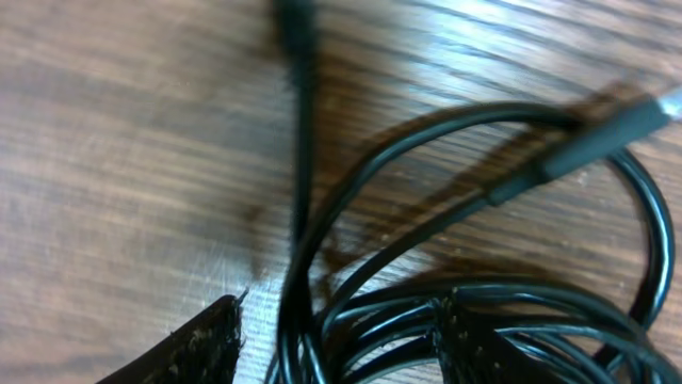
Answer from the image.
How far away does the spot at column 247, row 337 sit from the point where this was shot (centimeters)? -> about 12 cm
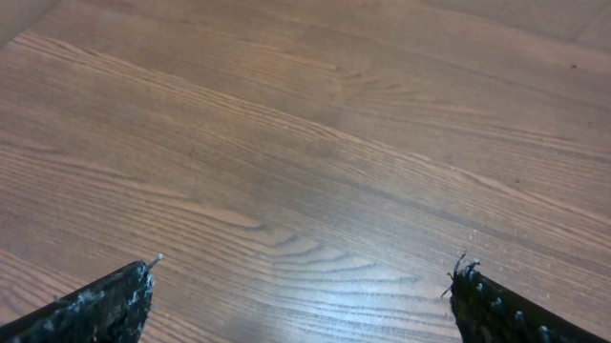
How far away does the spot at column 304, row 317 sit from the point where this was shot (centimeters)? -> about 31 cm
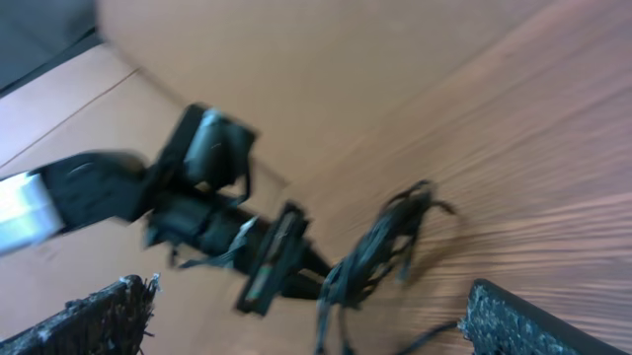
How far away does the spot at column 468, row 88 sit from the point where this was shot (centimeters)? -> about 51 cm
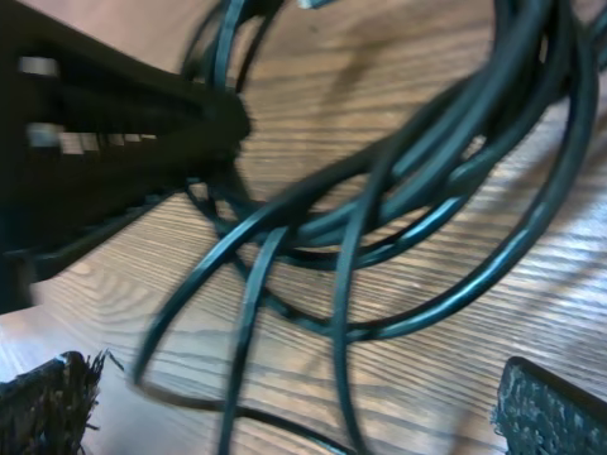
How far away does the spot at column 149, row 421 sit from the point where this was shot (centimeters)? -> about 33 cm
